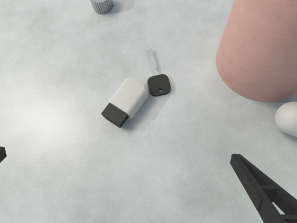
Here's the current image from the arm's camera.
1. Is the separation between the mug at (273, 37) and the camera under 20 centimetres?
Yes
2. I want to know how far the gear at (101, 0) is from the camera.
About 24.6 centimetres
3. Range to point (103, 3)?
About 24.7 centimetres
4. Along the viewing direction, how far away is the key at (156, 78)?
About 22.3 centimetres
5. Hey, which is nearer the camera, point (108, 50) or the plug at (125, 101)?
The plug at (125, 101)
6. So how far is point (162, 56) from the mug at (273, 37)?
About 11.4 centimetres
